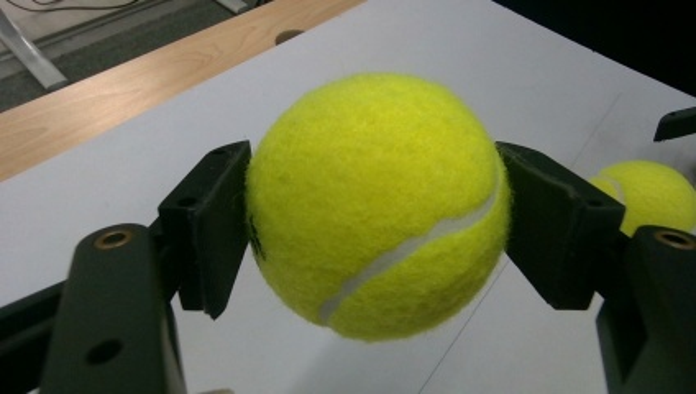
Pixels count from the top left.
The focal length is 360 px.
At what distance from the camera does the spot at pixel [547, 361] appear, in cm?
22.1 cm
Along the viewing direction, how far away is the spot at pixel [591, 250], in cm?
7.6 cm
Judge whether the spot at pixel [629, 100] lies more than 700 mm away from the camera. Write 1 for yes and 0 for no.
0
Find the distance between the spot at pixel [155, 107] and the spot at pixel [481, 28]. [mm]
384 mm
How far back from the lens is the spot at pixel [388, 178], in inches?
2.3 in
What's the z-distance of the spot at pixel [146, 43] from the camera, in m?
1.460 m
